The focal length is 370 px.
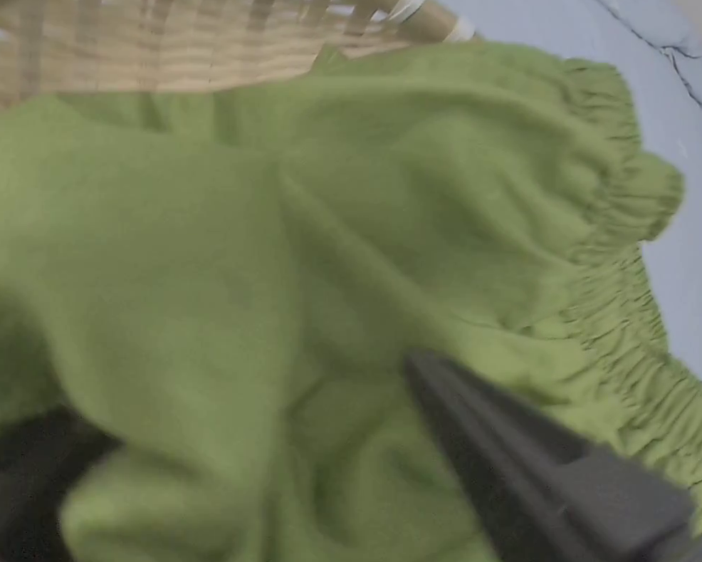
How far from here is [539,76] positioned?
0.370 ft

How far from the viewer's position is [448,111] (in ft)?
0.344

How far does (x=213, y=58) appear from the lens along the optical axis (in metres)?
0.109

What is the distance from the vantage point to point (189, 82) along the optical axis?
0.364 ft

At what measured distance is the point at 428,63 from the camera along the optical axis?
111mm

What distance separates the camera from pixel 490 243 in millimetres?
118

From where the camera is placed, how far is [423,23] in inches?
4.55

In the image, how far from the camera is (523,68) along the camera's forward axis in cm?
11.4
